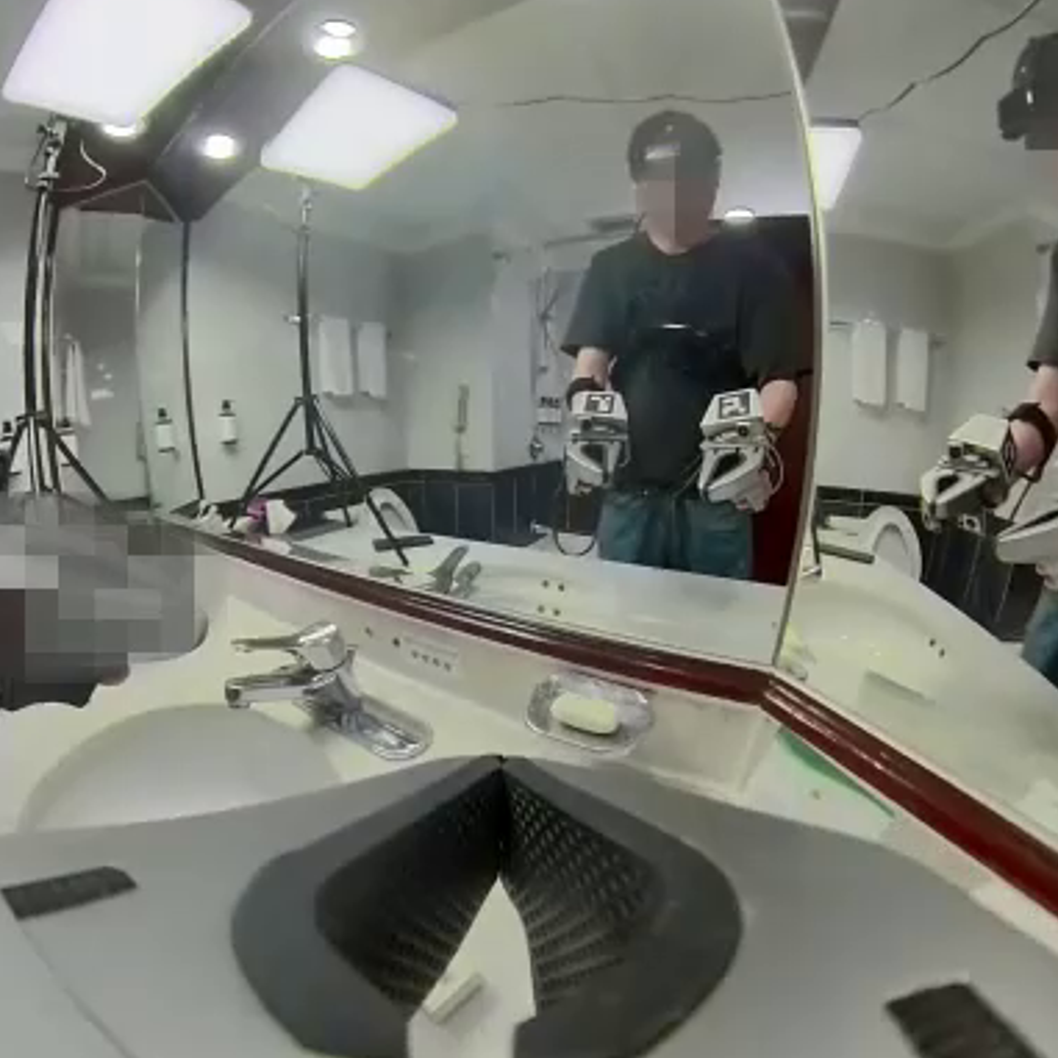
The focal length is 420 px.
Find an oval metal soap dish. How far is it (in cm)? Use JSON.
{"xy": [628, 703], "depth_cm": 34.9}
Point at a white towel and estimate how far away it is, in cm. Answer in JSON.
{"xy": [870, 334], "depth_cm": 141.7}
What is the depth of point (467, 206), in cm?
168.6
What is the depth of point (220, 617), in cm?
69.7
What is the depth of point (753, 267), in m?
0.703
